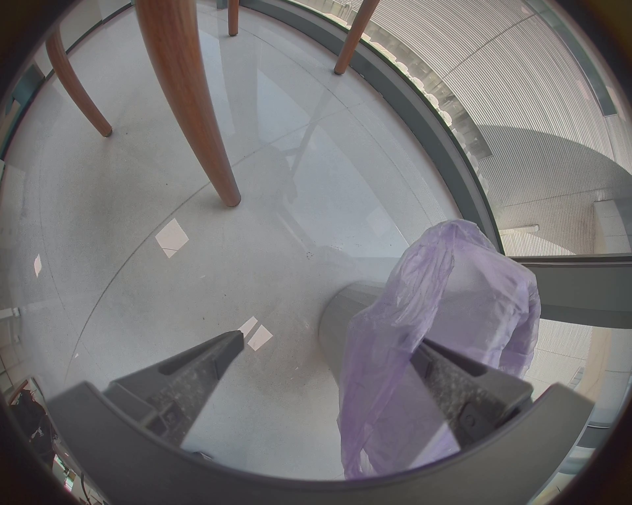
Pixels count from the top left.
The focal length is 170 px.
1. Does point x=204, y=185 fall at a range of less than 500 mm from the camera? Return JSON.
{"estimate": true}
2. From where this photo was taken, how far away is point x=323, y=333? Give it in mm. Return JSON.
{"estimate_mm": 262}
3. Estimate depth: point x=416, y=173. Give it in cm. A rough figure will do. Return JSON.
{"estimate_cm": 35}
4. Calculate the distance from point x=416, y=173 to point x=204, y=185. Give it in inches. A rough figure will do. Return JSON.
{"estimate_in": 17}
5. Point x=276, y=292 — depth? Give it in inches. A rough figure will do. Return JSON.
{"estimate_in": 10}
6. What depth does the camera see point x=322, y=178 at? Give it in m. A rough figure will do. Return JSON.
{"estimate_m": 0.29}
